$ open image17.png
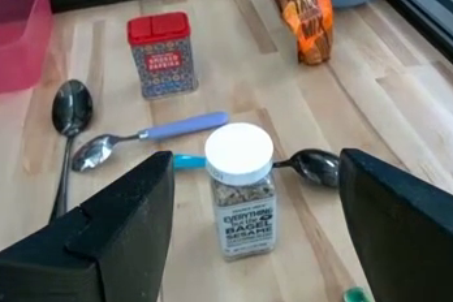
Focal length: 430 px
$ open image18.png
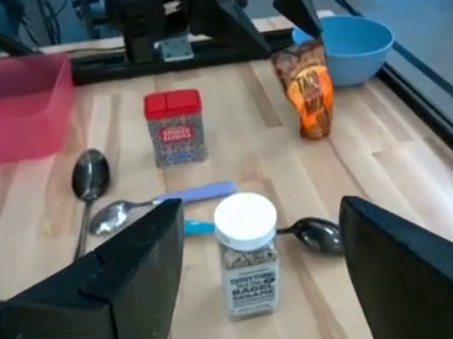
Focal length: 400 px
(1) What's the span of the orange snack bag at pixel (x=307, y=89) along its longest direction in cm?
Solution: 12.2
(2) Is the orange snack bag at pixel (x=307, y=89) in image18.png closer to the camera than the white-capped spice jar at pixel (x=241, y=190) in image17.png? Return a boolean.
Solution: false
